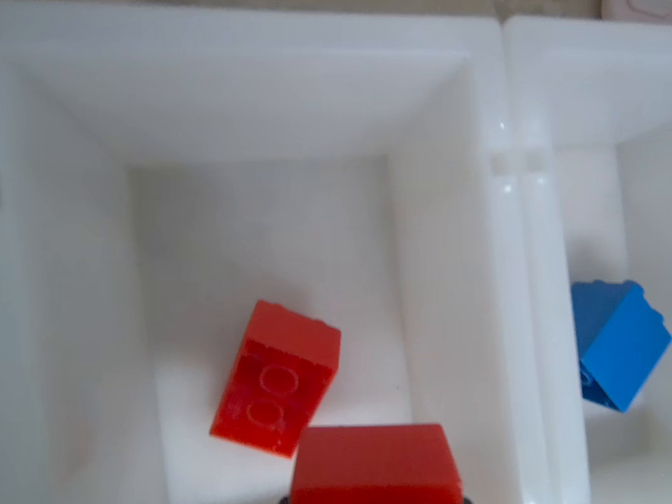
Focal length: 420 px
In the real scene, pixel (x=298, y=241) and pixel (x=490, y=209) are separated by 9 cm, point to point.
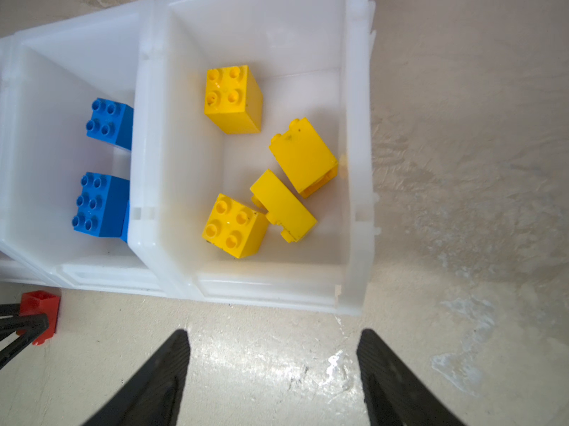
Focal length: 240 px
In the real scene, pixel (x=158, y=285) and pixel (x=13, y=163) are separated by 13 cm, point to point.
